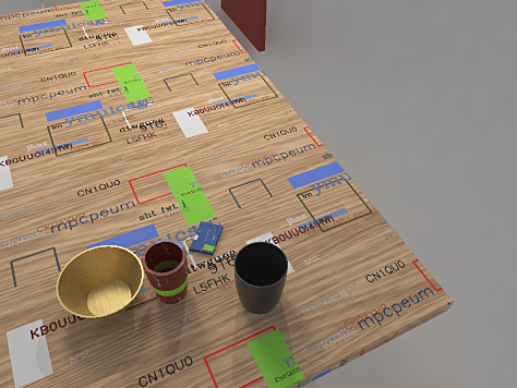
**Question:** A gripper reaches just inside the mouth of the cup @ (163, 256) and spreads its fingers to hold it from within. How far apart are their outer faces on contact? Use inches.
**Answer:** Approximately 2 inches

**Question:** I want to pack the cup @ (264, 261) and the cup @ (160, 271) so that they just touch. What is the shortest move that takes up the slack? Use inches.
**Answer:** Approximately 2 inches

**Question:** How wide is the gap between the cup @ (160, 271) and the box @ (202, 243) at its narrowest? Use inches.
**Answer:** Approximately 2 inches

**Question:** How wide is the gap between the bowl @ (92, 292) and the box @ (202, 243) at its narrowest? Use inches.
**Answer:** Approximately 3 inches

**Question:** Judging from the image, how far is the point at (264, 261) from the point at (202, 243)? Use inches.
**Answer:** Approximately 4 inches

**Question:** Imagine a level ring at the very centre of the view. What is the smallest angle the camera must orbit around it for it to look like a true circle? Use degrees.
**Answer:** Approximately 42 degrees

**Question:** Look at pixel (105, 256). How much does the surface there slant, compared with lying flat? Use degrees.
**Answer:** Approximately 67 degrees

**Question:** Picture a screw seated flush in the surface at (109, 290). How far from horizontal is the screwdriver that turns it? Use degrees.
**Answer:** Approximately 90 degrees

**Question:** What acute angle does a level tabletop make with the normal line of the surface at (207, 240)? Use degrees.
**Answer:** Approximately 90 degrees

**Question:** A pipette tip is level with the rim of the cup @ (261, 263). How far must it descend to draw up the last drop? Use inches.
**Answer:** Approximately 3 inches

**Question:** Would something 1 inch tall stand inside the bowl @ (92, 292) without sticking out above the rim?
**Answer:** Yes

